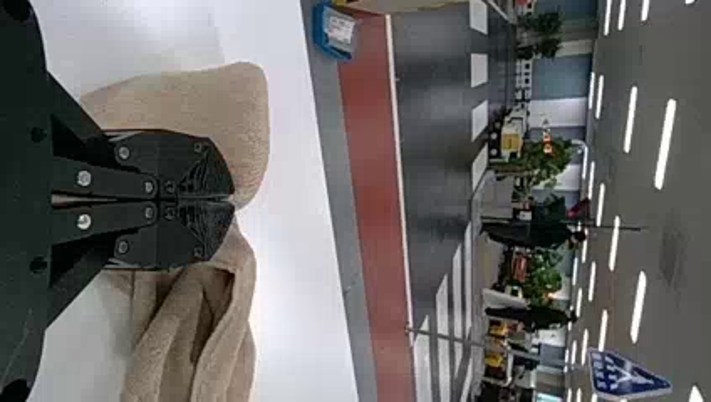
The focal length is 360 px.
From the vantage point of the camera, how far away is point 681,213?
4.407 meters

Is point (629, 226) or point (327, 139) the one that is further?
point (629, 226)

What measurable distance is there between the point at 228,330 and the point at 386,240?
267.2 cm

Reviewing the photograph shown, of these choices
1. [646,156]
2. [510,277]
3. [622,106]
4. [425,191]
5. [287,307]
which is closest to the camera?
[287,307]

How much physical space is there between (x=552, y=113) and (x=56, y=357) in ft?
50.263

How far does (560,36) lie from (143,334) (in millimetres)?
14908

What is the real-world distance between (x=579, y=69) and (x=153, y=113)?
15.060 meters

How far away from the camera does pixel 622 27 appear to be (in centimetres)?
811.7

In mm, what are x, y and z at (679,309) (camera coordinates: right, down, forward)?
(3841, 1301, 4262)

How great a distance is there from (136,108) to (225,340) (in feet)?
0.728

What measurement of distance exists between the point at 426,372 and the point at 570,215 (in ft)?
11.795

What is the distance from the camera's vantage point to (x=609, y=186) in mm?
8573

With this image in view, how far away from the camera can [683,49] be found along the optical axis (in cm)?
467.5

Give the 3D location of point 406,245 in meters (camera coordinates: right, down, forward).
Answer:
(0.481, 0.435, 3.438)

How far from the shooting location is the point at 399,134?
3.148 meters

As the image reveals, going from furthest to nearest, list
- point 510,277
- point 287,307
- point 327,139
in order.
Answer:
point 510,277
point 327,139
point 287,307

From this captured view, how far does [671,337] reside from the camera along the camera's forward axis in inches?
175.33

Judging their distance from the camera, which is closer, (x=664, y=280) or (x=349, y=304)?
(x=349, y=304)

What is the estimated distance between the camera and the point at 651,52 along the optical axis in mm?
6010

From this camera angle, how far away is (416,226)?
3715mm

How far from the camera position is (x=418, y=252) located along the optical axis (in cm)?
379.5

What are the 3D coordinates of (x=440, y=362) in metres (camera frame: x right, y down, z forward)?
(1.168, 2.262, 5.002)
